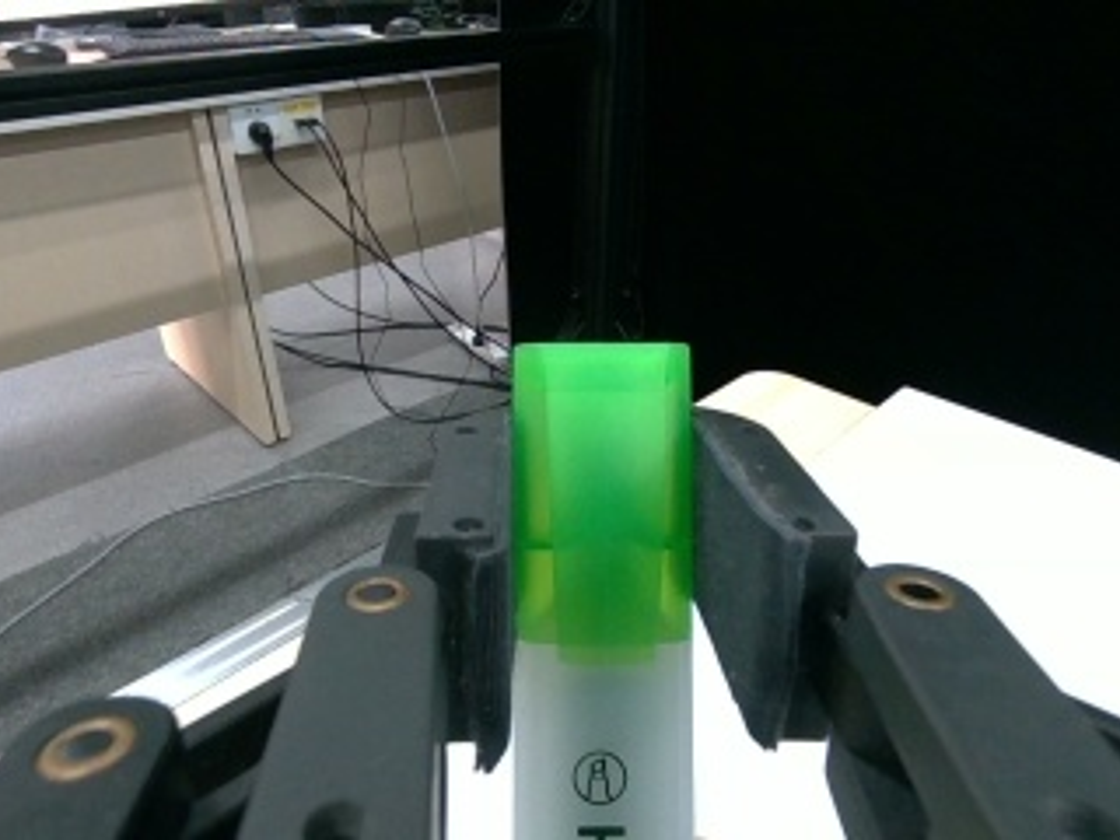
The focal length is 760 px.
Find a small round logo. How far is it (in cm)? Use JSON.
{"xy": [596, 778], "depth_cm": 9.2}
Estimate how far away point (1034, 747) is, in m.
0.05
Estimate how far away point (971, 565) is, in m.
0.34
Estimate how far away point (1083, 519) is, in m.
0.36
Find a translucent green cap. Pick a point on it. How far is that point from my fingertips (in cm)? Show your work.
Where the fingertips would meet: pixel (603, 471), depth ≈ 11.4 cm
Translucent green cap: pixel (603, 393), depth ≈ 9.4 cm
Ahead = object depth − fingertip depth = 9.4 − 11.4 = -2.0 cm
Right of the fingertips ≈ -0.2 cm
Down from the fingertips ≈ -1.1 cm
Distance = √(ahead² + right² + down²) = √((-2.0)² + (-0.2)² + (-1.1)²) = 2.3 cm
